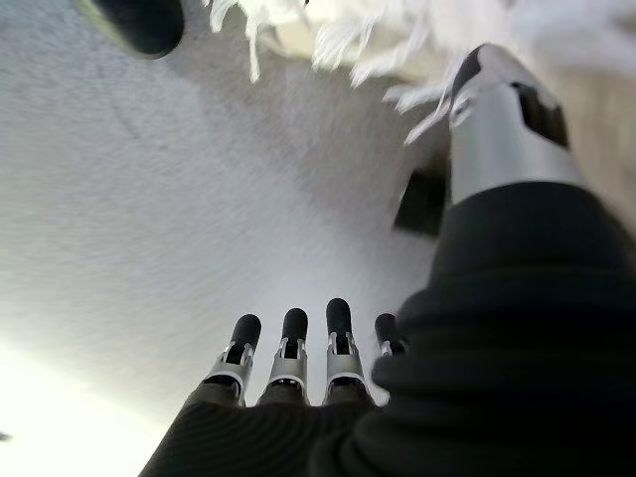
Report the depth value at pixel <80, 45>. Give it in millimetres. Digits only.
272

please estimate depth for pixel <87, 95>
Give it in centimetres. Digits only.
29.1

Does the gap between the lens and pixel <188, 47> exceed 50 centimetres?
Nope

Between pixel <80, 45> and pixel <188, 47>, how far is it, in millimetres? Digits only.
92

